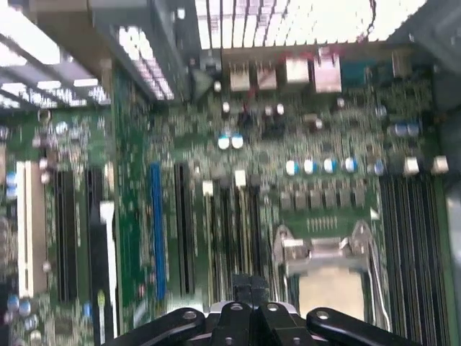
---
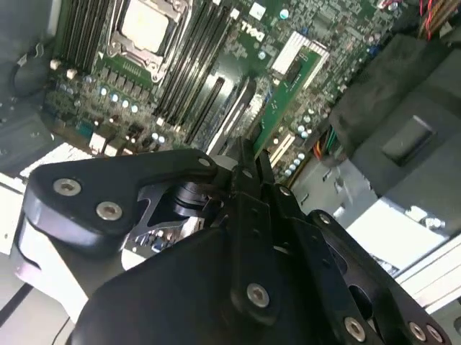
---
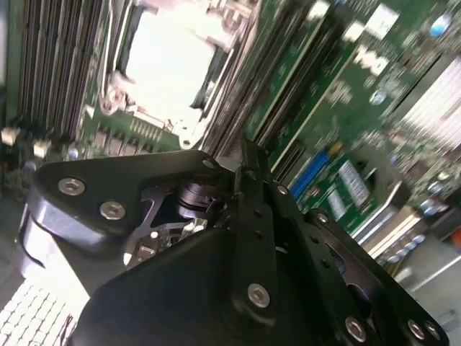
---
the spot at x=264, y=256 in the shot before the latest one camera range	78 mm
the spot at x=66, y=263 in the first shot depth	188 mm
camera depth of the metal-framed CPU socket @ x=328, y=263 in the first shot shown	192 mm
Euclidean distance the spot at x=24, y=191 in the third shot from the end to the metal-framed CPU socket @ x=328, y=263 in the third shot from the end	206 mm
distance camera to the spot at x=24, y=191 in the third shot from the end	183 mm
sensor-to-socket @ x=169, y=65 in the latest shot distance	161 mm
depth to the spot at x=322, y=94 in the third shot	146 mm
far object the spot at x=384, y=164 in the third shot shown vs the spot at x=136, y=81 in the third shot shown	The spot at x=136, y=81 in the third shot shown
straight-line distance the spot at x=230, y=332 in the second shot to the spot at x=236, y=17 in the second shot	275 mm
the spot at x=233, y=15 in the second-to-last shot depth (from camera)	267 mm
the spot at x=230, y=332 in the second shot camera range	61 mm
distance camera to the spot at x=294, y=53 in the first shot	174 mm
